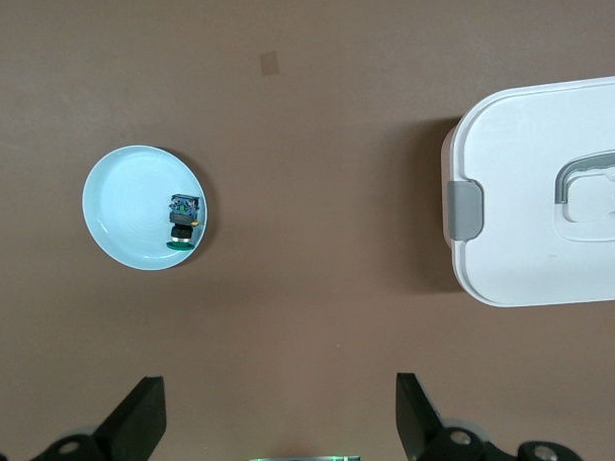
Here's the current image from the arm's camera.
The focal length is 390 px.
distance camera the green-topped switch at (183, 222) 22.0 in
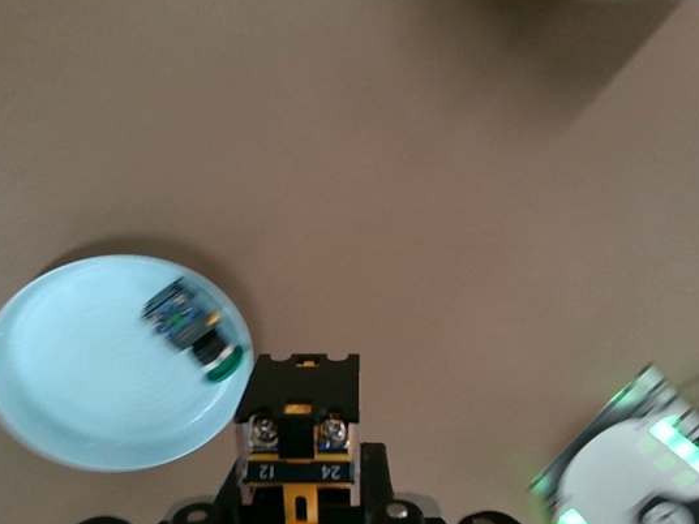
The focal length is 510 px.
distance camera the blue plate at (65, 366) 14.9 in
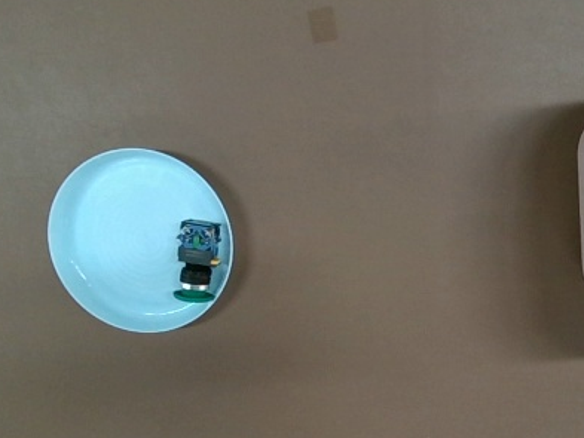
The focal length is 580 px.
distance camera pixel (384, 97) 21.7 in
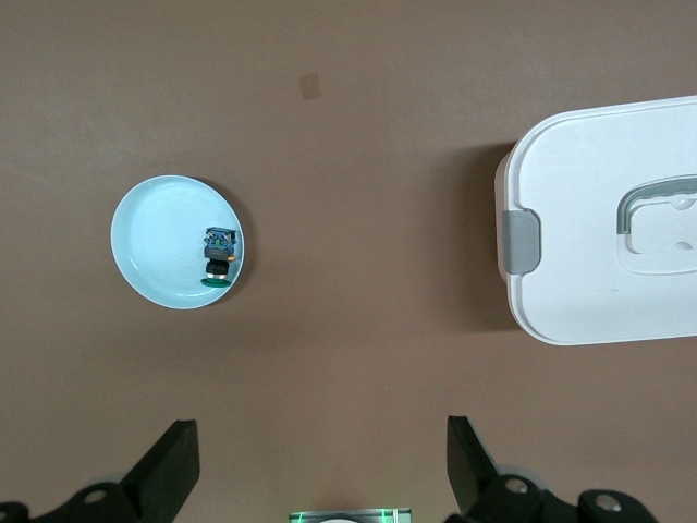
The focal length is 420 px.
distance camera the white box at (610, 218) 16.1 in
